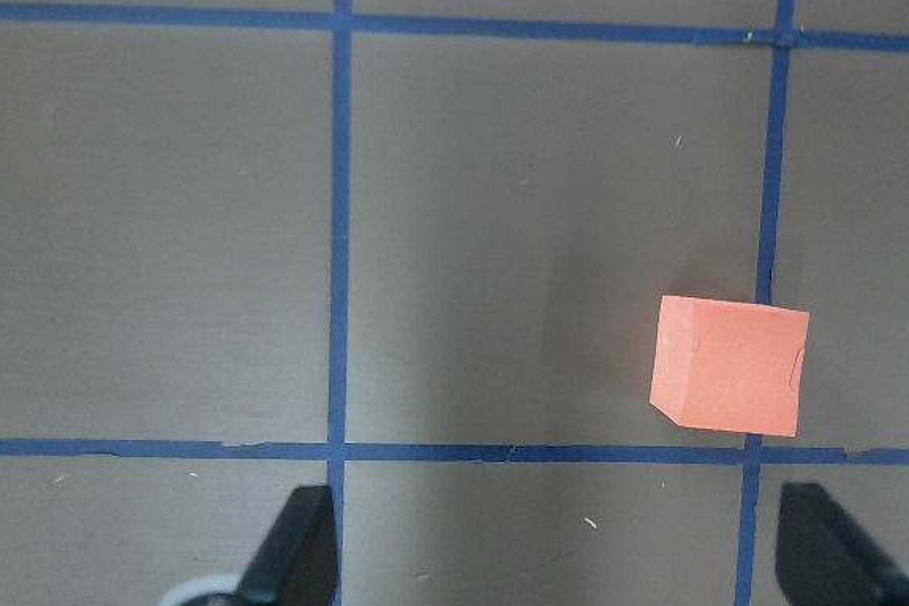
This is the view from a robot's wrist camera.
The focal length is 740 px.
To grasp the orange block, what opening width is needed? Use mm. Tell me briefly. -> It measures about 83mm.
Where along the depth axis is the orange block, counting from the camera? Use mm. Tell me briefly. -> Roughly 387mm.
